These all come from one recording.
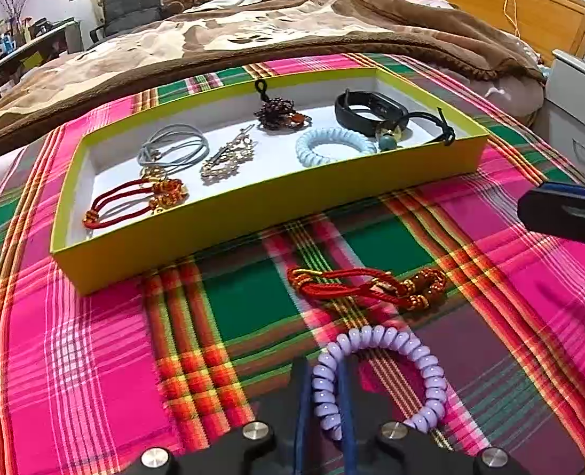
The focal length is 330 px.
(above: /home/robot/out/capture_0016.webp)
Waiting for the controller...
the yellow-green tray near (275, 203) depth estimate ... 16.4 centimetres
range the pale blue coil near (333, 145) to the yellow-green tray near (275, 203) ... 9.2 centimetres
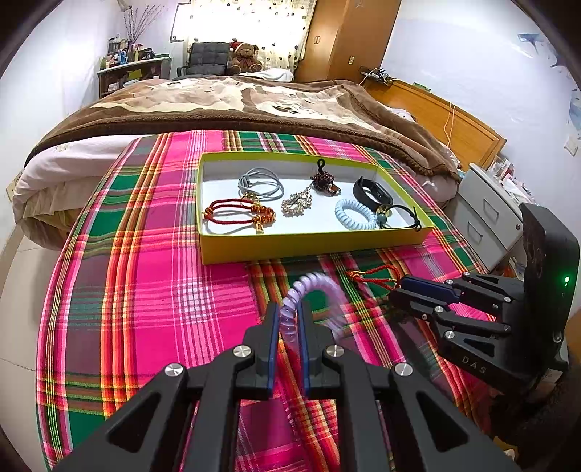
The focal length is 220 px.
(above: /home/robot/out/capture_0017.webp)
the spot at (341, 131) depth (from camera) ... 56.5 centimetres
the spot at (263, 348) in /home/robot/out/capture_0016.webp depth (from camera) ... 12.9 centimetres
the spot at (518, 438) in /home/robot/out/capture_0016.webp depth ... 8.9 centimetres
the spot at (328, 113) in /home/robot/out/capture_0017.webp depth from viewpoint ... 100.1 centimetres
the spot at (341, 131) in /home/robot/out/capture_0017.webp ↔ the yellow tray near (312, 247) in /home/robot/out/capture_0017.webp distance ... 51.9 centimetres
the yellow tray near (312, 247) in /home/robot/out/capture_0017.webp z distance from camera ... 19.7 centimetres
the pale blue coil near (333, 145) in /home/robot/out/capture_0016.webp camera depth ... 23.1 centimetres
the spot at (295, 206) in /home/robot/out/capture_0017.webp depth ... 24.9 centimetres
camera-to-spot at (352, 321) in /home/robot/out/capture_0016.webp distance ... 13.6 centimetres
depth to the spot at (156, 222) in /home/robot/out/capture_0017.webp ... 19.5 centimetres
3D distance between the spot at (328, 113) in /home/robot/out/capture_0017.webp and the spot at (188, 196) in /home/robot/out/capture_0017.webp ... 106.6 centimetres
